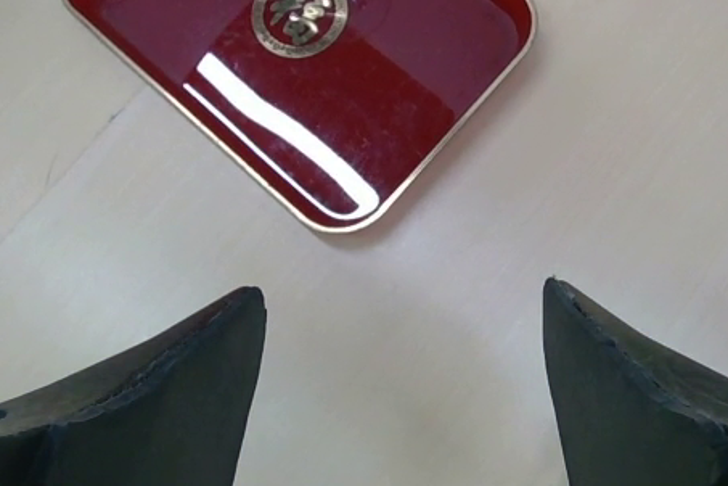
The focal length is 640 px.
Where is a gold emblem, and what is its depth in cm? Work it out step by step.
Pixel: (301, 10)
Edges: (253, 14), (347, 14)
Span in pixels = 347 - 253 = 94 px
Actual span ≈ 5.5 cm
Depth = focal length · actual span / span in pixels = 640 · 5.5 / 94 = 37.4 cm
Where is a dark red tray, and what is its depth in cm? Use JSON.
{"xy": [333, 108], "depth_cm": 34.5}
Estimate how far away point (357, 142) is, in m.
0.340
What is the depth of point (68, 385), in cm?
8.8
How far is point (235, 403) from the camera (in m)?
0.124
